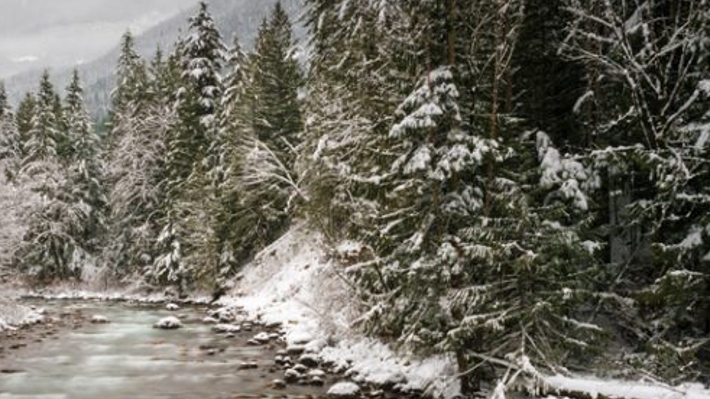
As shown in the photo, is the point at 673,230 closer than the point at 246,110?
Yes

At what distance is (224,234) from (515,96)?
2083cm

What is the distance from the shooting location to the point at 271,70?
109 ft

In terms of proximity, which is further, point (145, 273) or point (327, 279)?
point (145, 273)

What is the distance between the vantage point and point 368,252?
1754 cm

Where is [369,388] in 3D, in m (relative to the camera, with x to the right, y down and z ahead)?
(0.24, 4.29, 15.98)

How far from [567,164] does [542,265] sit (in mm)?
2151

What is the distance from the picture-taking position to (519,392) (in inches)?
547

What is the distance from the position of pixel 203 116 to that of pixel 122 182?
864 centimetres

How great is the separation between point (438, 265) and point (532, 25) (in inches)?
267

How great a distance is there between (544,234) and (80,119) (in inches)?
1545

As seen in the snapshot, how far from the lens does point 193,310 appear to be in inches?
1337

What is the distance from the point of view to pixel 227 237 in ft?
115

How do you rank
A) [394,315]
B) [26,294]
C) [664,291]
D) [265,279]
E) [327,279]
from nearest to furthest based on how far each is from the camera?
[664,291]
[394,315]
[327,279]
[265,279]
[26,294]

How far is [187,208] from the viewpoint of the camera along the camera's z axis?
121 feet

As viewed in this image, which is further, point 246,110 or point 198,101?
point 198,101

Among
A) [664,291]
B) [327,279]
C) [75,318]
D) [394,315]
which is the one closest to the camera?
[664,291]

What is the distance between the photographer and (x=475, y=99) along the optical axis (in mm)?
15167

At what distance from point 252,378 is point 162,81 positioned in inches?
1353

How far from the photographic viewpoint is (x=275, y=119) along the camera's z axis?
109ft

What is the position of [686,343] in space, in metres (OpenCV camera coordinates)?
(5.77, 2.68, 14.14)

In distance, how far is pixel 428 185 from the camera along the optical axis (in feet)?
47.1

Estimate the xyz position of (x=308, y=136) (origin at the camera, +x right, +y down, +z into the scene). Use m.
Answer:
(-1.70, -2.05, 23.70)
